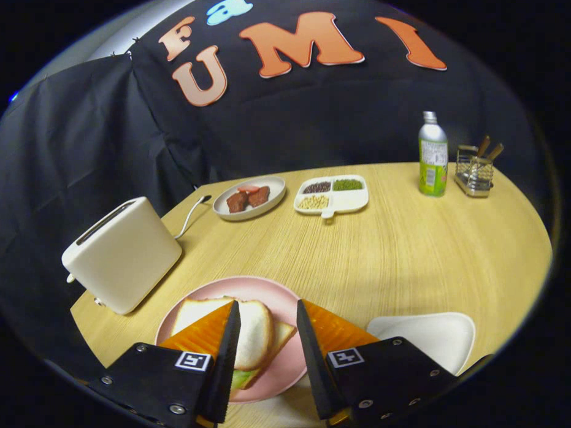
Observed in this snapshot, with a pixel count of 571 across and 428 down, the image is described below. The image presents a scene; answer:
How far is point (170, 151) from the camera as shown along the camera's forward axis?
955mm

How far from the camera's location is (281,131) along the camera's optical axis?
2.217 feet

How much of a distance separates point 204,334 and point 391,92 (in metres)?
0.712

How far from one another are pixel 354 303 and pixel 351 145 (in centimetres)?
56.5

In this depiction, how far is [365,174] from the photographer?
1.587 ft

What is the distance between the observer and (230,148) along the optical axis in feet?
2.733

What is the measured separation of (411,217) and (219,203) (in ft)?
1.526

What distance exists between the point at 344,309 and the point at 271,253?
165 mm

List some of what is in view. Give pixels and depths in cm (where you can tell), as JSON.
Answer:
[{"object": "green bottle", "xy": [432, 156]}, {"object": "round wooden table", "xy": [389, 251], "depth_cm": 25.8}, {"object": "pink plate", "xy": [260, 287], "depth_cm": 23.7}, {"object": "white tray", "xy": [429, 336]}, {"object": "white toaster", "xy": [122, 254], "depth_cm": 24.5}]

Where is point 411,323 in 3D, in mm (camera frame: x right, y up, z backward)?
(136, -126, -147)

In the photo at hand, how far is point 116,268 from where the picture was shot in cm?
23.0

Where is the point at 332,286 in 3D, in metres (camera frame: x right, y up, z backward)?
(0.062, -0.105, -0.236)

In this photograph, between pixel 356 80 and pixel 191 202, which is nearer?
pixel 356 80

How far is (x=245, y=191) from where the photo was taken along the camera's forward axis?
523 millimetres

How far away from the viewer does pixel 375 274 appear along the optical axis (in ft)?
0.765

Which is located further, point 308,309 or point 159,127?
point 159,127

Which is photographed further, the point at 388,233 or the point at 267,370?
the point at 388,233

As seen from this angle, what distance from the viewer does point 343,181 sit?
453 mm
